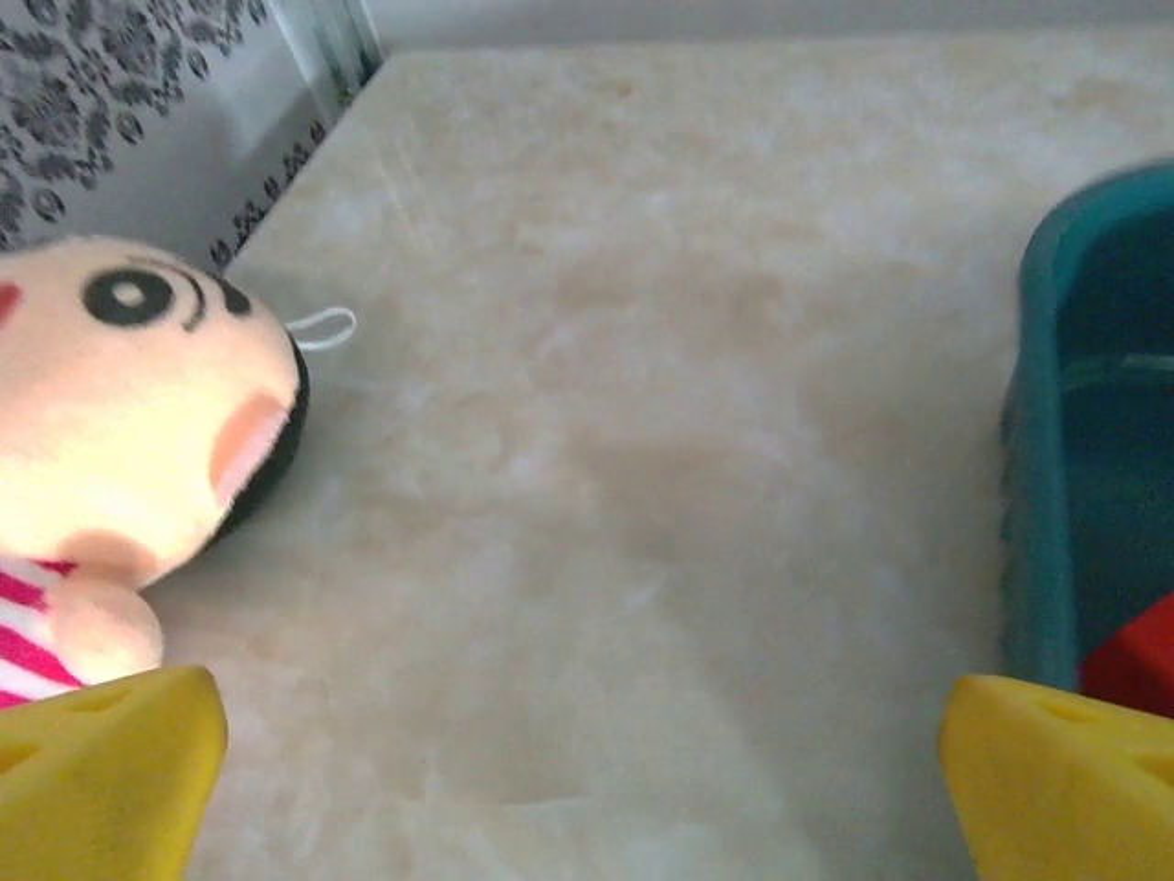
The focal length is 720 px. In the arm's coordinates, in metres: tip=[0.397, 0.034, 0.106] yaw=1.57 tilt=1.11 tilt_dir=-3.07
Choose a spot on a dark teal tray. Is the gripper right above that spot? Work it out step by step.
Dark teal tray: at (1090, 395)
Spot straight below the gripper: (638, 835)
Gap right in the picture: about 0.139 m
Gap up in the picture: about 0.111 m
Picture right, in the arm's axes = (cos(yaw), sin(yaw)) = (cos(1.57), sin(1.57)) = (0.001, 1.000)
Picture up, in the arm's axes = (-sin(yaw), cos(yaw)) = (-1.000, 0.001)
Move = gap right * picture right + gap up * picture up = 0.139 * (0.001, 1.000) + 0.111 * (-1.000, 0.001) = (-0.111, 0.139) m
Goal = tip + move = (0.397, 0.034) + (-0.111, 0.139) = (0.286, 0.173) m
Length of the move = sqrt((-0.111)^2 + 0.139^2) = 0.178 m
Lined up (within 0.02 m)? 0.178 >= 0.02, so no
